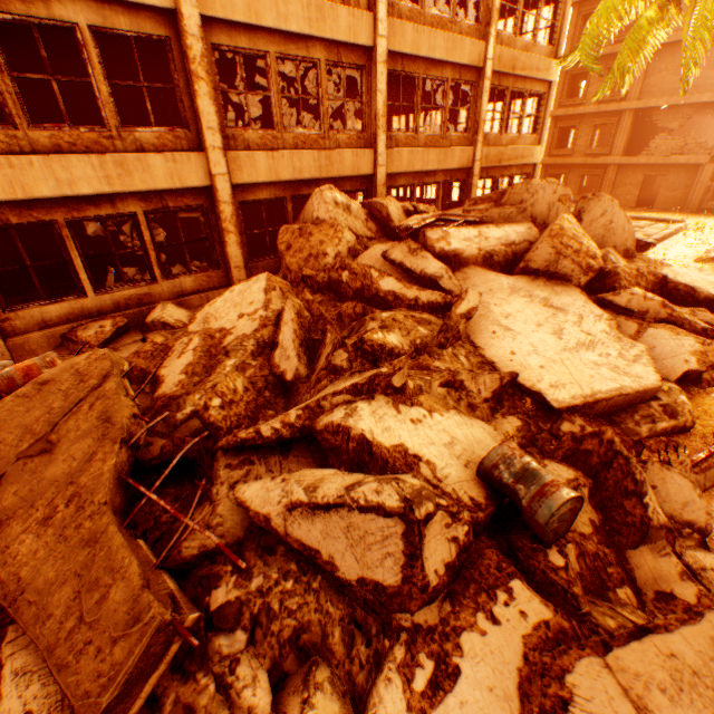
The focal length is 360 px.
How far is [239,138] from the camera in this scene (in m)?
8.32

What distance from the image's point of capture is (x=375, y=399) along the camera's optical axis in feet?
13.3

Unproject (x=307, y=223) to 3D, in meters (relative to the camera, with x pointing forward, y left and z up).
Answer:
(8.73, 1.21, 3.26)

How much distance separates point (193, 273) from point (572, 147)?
29654mm

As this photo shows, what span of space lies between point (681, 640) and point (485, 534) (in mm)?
1597

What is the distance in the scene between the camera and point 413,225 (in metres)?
8.65

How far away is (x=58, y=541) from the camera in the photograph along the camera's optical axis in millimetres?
2865

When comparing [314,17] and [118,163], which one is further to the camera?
[314,17]

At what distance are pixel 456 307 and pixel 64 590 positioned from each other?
5601 mm

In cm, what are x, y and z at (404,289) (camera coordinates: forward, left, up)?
(661, -88, 125)

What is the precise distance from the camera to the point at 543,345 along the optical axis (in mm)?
6211

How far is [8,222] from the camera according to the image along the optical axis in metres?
6.43

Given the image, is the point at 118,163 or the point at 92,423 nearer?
the point at 92,423

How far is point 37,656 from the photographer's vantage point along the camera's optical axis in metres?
2.80

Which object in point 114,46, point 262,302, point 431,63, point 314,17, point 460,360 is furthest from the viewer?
point 431,63

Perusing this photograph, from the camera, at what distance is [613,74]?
11789mm

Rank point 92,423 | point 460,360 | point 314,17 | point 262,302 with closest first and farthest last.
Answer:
point 92,423, point 460,360, point 262,302, point 314,17

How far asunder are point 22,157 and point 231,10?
4959 millimetres

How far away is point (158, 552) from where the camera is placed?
3621 mm

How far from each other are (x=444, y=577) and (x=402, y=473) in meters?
0.91

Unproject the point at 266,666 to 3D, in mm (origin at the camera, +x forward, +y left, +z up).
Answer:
(2844, 724, -2466)

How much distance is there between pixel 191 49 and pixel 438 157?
26.8 ft

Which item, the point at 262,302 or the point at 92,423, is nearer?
the point at 92,423
